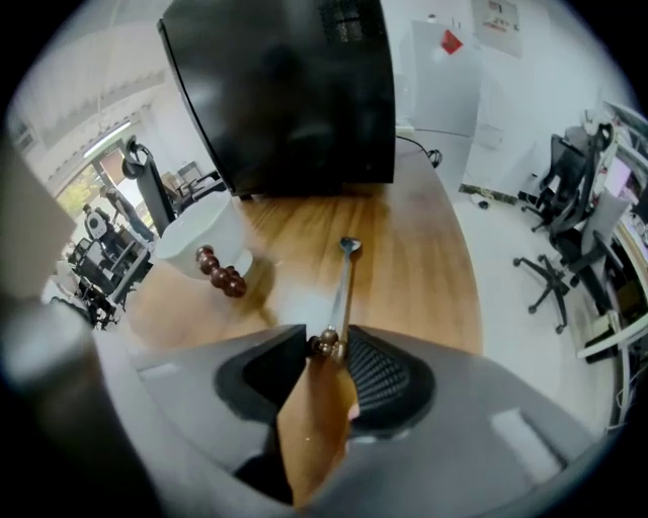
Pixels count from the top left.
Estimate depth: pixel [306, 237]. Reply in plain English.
8.0 inches, roughly.

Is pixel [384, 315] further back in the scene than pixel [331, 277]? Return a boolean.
False

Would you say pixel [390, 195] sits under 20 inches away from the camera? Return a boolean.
True

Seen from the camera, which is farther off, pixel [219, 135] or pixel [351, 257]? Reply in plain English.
That's pixel [219, 135].

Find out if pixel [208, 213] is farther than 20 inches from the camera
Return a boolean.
False

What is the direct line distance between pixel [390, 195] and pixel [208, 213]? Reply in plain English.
About 10.6 inches apart.

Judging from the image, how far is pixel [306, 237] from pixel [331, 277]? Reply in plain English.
It's about 2.9 inches.

